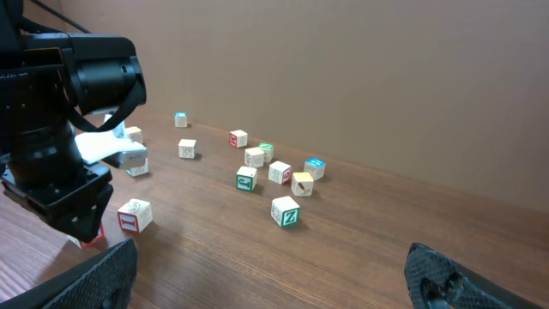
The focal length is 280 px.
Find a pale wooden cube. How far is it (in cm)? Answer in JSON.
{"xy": [135, 210], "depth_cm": 35.4}
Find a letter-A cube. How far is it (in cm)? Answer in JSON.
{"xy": [246, 174], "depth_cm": 47.1}
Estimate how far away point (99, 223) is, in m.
0.310
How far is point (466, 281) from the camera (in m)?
0.067
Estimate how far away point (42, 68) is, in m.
0.221
